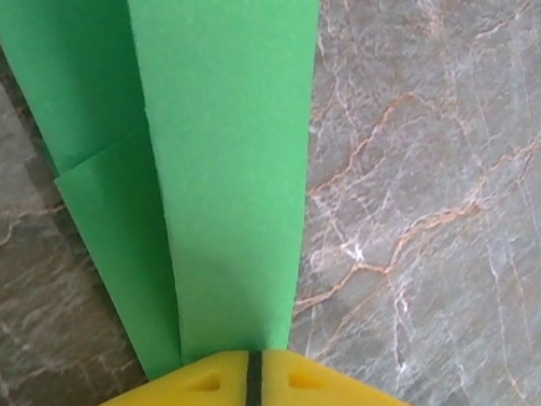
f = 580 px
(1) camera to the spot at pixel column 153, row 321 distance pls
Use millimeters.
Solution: about 82 millimeters
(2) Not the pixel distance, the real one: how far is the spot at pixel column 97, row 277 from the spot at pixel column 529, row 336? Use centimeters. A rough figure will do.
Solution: about 12 centimeters
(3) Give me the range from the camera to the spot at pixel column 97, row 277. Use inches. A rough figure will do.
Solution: about 3 inches
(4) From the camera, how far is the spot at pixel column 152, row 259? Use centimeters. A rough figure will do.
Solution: about 8 centimeters
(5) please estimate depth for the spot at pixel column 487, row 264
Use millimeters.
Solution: about 136 millimeters
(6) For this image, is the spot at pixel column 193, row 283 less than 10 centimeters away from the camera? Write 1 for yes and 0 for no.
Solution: 1
